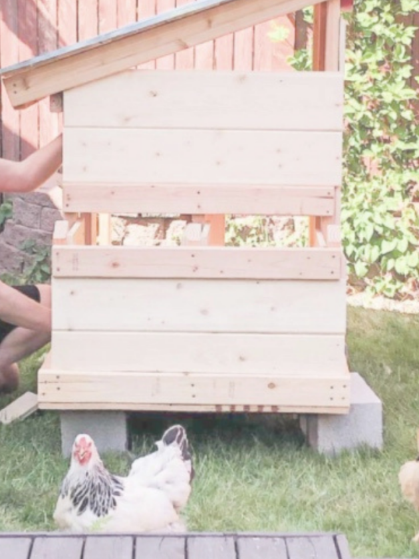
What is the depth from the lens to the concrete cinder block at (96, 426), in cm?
420.3
